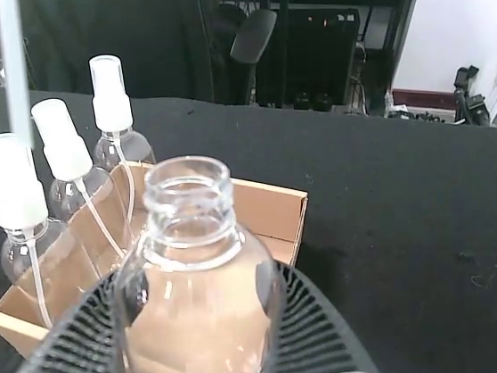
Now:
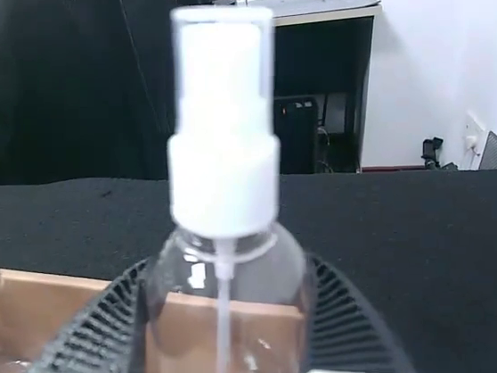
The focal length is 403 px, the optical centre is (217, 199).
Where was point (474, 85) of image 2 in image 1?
out of view
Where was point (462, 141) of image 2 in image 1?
[495, 74]
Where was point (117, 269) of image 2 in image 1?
hidden
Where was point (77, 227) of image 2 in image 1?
[174, 136]
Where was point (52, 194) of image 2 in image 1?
[152, 109]
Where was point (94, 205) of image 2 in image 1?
[183, 121]
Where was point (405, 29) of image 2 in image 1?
out of view
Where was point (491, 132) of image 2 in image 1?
out of view
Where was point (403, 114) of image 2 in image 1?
[446, 39]
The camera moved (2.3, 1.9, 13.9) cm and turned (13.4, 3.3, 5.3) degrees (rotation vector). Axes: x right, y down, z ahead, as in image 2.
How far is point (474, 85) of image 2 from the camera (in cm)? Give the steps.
Same point in image 1: out of view, so can't triangulate
Depth by eye: about 108.5 cm
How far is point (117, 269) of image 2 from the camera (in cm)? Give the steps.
Same point in image 1: hidden, so can't triangulate
Depth by eye: about 22.4 cm
